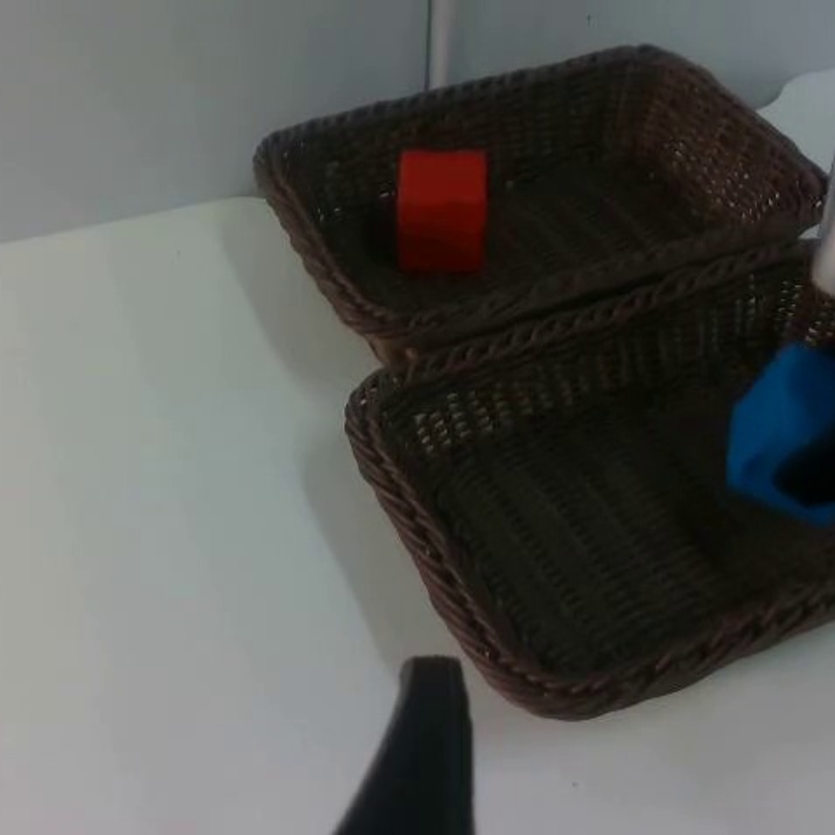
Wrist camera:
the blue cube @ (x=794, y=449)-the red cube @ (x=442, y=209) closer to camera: The blue cube
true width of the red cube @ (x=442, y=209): 2.0 inches
